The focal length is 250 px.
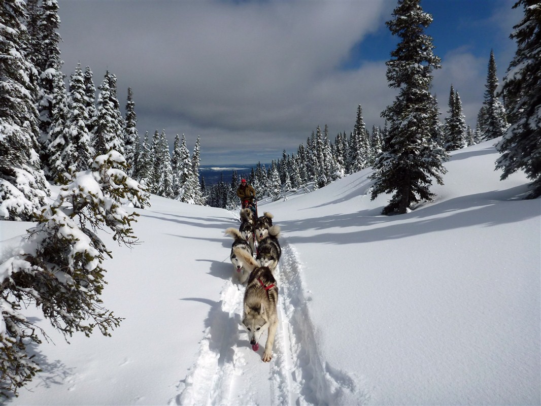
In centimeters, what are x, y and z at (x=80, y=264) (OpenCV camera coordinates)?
(-205, 66, 267)

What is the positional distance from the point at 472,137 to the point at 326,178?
158ft

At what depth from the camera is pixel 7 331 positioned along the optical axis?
2482mm

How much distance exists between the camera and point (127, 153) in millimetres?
31688

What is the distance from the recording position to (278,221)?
18.7 metres

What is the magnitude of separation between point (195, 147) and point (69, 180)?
54.0m

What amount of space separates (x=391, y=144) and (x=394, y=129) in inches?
33.9

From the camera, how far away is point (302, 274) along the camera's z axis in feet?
21.4

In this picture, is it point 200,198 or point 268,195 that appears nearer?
point 200,198

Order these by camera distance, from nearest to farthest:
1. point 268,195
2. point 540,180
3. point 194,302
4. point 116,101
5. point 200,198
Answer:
point 194,302
point 540,180
point 116,101
point 200,198
point 268,195

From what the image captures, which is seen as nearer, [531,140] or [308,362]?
[308,362]

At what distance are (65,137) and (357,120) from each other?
56996mm

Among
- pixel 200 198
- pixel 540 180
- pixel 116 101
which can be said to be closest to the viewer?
pixel 540 180

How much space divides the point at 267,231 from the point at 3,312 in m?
7.42

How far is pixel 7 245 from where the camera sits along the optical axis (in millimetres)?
2467

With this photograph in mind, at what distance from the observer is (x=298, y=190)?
7306 cm

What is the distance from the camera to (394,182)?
14227 mm

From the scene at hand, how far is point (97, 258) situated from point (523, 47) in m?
15.4

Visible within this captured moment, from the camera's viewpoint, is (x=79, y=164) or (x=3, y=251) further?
(x=79, y=164)

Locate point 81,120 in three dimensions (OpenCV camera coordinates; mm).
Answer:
(-17024, -7427, 22266)

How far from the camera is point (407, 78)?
1366 cm

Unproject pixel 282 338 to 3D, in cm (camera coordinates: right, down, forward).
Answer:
(22, 237, 431)

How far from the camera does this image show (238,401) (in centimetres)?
315
